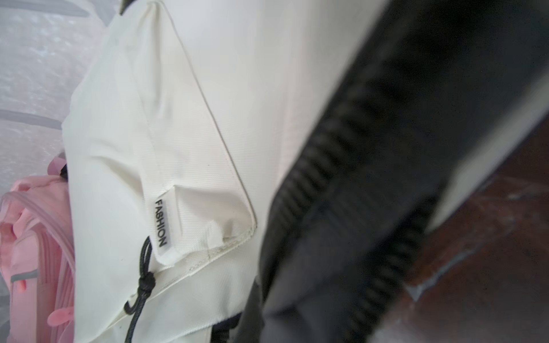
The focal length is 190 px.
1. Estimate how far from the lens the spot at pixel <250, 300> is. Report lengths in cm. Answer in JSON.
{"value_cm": 7.5}
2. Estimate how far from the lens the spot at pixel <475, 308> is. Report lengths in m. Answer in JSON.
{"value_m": 0.078}
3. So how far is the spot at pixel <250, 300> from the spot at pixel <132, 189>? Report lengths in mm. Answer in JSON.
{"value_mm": 142}
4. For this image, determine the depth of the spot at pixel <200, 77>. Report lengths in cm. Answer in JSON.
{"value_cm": 13.0}
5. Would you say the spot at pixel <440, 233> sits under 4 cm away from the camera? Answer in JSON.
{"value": false}
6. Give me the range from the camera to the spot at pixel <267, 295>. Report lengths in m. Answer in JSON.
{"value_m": 0.080}
